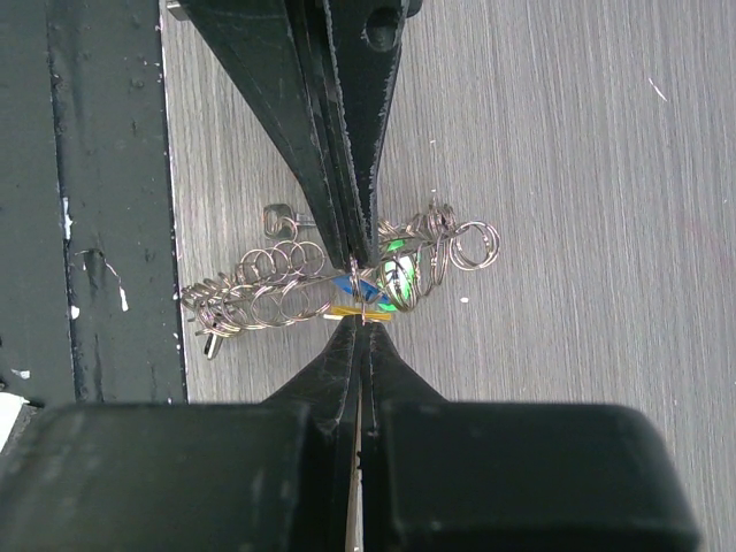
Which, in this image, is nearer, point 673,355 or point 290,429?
point 290,429

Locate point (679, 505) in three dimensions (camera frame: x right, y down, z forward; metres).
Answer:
(0.021, 0.016, 0.030)

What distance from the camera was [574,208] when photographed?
13.34 inches

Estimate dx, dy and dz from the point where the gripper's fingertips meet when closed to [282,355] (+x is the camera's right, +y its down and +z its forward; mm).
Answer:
(-54, 34, 141)

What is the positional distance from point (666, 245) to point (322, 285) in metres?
0.28

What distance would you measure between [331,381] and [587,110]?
1.112 ft

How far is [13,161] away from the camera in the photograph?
0.26m

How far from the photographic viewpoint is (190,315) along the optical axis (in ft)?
0.91

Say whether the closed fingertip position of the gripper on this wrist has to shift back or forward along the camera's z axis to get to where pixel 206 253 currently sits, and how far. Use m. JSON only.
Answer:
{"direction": "forward", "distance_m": 0.131}

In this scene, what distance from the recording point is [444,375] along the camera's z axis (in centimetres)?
31.5

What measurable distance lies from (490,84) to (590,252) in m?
0.15

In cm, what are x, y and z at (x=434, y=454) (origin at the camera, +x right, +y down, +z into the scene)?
(0.5, 1.3, 3.2)

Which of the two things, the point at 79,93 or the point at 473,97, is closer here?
the point at 79,93

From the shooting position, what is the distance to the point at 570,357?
0.34 metres

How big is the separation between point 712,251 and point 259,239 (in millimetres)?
361

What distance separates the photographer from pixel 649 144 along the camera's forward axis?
1.162 feet

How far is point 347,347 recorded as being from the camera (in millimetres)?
113

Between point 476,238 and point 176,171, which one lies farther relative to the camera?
point 476,238

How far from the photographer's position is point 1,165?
0.25 metres

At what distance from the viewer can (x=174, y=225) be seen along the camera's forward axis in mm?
277

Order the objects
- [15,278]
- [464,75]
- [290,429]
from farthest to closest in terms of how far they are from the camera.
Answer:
[464,75] > [15,278] > [290,429]

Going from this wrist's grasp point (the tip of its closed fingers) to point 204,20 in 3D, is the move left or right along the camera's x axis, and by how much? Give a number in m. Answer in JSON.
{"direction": "left", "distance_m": 0.029}

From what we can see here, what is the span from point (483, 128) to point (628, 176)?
12.7cm

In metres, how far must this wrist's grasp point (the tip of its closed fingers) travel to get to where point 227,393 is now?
0.17

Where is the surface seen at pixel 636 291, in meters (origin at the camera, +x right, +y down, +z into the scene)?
(0.209, 0.013, 0.350)

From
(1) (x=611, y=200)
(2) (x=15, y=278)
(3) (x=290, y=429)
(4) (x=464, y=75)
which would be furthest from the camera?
(1) (x=611, y=200)

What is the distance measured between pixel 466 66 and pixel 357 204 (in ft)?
0.80
